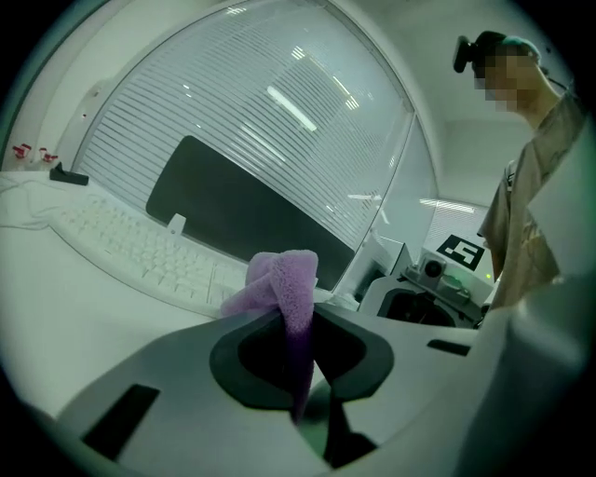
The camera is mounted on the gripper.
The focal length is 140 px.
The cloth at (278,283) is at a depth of 75 mm.
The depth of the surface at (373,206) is 749 mm.
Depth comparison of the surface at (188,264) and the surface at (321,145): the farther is the surface at (321,145).
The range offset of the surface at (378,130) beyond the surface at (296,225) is 144 mm.
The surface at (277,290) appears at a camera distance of 74 mm.
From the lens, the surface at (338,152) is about 548 mm away.
